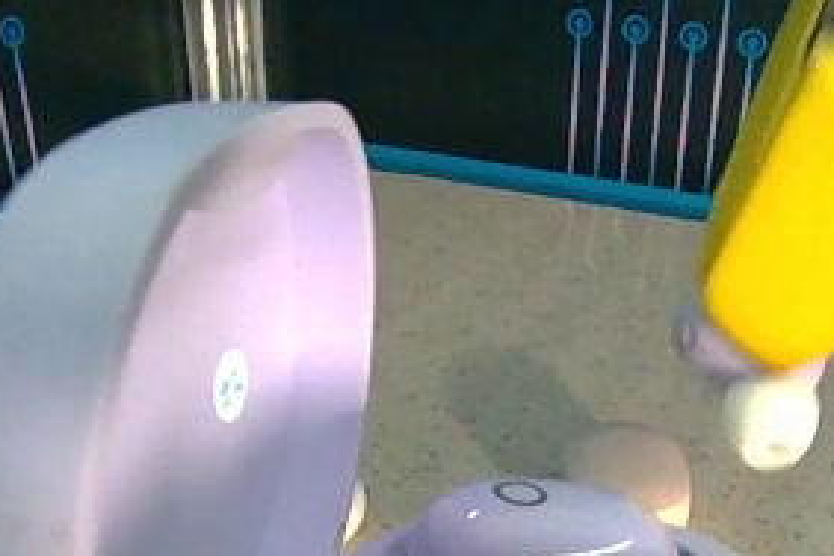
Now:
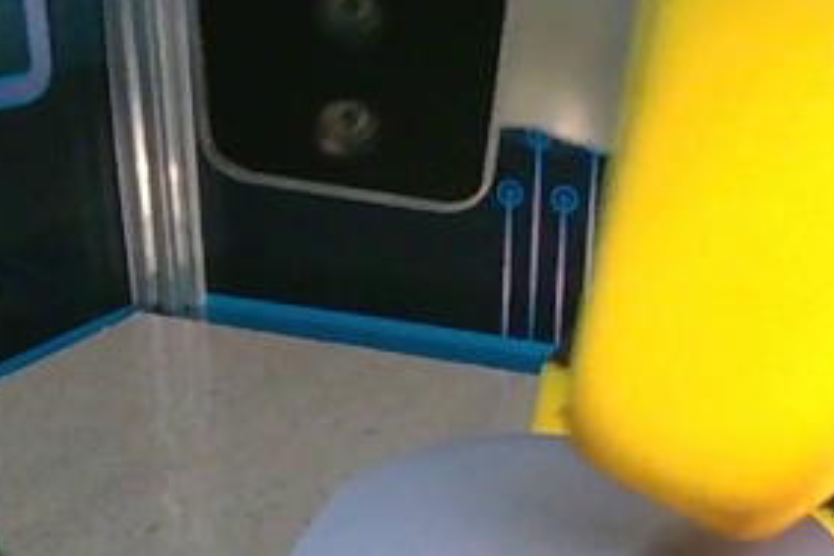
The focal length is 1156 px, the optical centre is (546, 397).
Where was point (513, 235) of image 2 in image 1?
[581, 67]
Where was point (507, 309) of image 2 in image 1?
[573, 145]
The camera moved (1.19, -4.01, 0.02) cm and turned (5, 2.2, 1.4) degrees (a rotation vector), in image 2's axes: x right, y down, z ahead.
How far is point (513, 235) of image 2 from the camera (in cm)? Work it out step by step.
Same point in image 1: (581, 67)
Lens distortion: small
Without the rotation = (581, 67) rotated by (-5, -2.2, -1.4) degrees = (530, 174)
Shift in y = 174 − 235 = -61 px
Pixels from centre = 174 − 397 = -223 px
Depth = (focal length × move down − pixels from centre × move ahead) / shift = (1156 × (-4.01) − (-223) × 0.02) / (-61) = (-4635.56 − (-4.46)) / (-61) = -4631.1 / (-61) = 75.9 cm
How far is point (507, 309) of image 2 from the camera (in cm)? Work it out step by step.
Same point in image 1: (573, 145)
Lens distortion: small
Without the rotation = (573, 145) rotated by (-5, -2.2, -1.4) degrees = (524, 249)
Shift in y = 249 − 309 = -60 px
Pixels from centre = 249 − 397 = -148 px
Depth = (focal length × move down − pixels from centre × move ahead) / shift = (1156 × (-4.01) − (-148) × 0.02) / (-60) = (-4635.56 − (-2.96)) / (-60) = -4632.6 / (-60) = 77.2 cm
